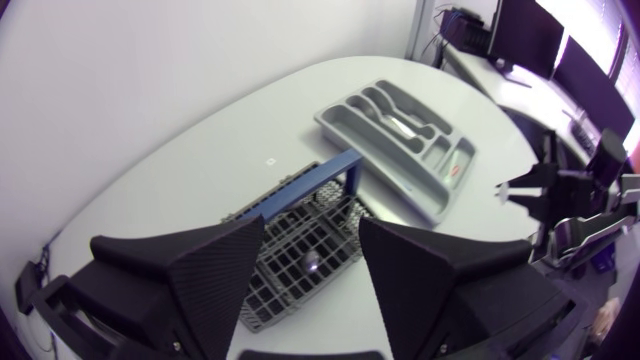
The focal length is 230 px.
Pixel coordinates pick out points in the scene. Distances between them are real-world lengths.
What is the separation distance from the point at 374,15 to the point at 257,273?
106.2cm

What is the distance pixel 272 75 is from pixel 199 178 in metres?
0.42

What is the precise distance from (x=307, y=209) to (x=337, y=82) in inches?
20.56

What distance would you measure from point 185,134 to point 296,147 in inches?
12.52

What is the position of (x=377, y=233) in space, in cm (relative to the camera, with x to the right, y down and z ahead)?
(2.7, 2.8, 8.5)

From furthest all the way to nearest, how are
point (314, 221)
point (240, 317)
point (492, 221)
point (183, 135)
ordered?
point (183, 135), point (492, 221), point (314, 221), point (240, 317)

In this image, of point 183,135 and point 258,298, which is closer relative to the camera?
point 258,298

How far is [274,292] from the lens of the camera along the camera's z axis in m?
0.23

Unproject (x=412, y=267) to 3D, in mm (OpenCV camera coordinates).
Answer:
(31, 31, 58)

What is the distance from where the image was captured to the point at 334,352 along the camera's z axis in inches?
10.45

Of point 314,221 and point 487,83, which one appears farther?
point 487,83

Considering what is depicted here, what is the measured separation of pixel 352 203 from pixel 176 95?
0.51m

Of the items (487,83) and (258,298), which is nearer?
(258,298)

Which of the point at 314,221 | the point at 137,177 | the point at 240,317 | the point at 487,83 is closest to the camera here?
the point at 240,317

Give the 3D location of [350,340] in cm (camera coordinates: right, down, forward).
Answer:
(6.4, 28.4, 27.8)

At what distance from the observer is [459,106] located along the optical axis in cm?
64.9

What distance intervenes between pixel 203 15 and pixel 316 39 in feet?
1.41

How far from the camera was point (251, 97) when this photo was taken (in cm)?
65.0

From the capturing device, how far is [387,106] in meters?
0.58

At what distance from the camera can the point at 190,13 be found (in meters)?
0.39

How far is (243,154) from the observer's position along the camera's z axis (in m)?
0.51

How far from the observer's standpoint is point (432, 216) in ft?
1.24

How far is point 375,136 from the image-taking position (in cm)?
50.2
